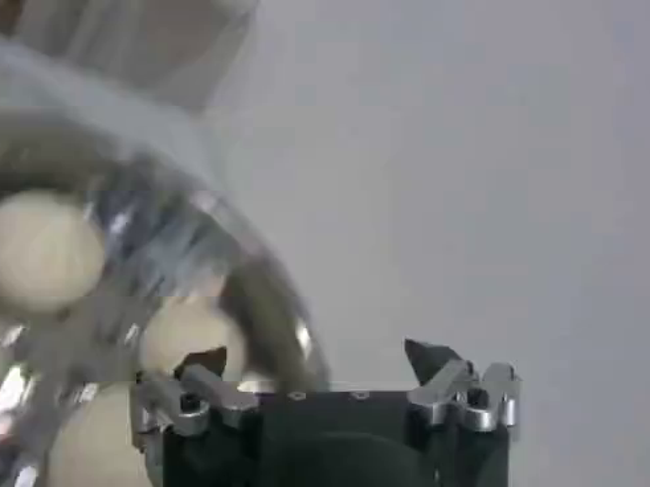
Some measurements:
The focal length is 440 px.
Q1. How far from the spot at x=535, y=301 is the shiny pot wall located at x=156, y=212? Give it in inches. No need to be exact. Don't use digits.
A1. thirteen inches

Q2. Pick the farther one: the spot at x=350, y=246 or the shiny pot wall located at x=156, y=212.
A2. the spot at x=350, y=246

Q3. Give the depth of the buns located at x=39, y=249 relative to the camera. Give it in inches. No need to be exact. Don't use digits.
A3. ten inches

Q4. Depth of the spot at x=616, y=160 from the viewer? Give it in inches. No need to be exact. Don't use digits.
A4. fourteen inches

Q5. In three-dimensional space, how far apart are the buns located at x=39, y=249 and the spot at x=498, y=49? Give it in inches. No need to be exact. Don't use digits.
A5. seventeen inches

